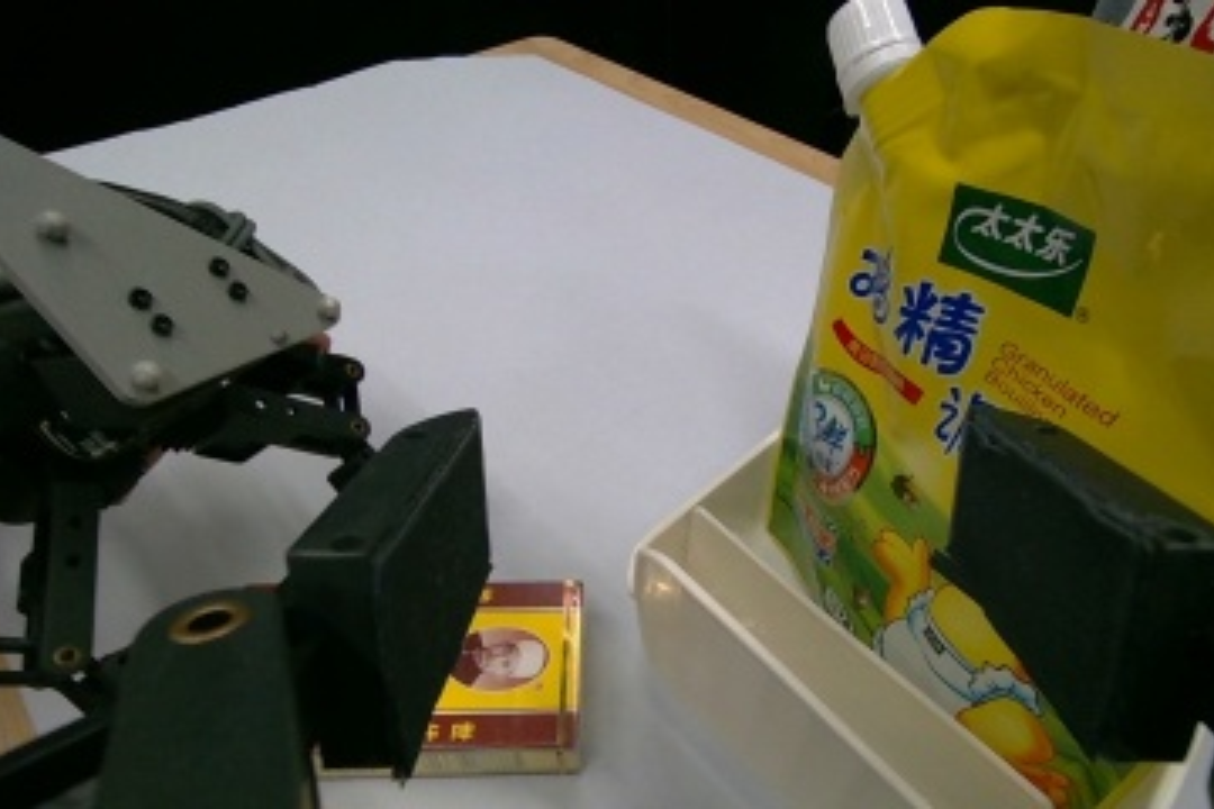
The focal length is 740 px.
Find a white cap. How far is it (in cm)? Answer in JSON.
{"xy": [875, 42], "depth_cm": 17.2}
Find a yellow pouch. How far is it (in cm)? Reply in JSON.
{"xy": [1097, 271], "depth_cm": 14.2}
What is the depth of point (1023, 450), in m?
0.084
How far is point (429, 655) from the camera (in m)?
0.076
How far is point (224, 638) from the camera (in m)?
0.060
